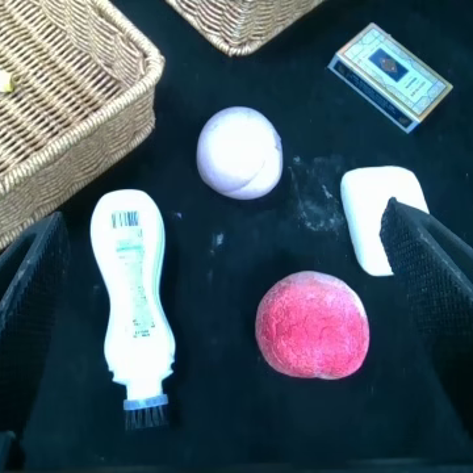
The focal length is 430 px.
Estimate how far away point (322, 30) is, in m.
0.412
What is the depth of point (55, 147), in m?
0.251
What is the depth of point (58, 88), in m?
0.337
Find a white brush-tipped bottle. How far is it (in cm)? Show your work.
Location: (126, 222)
Edge pixels: (122, 191), (150, 426)
Size in pixels = sqrt((150 - 122)^2 + (426 - 191)^2) = 237 px
Real size: about 14.5 cm
Distance = focal length * real size / size in pixels = 430 * 14.5 / 237 = 26.3 cm
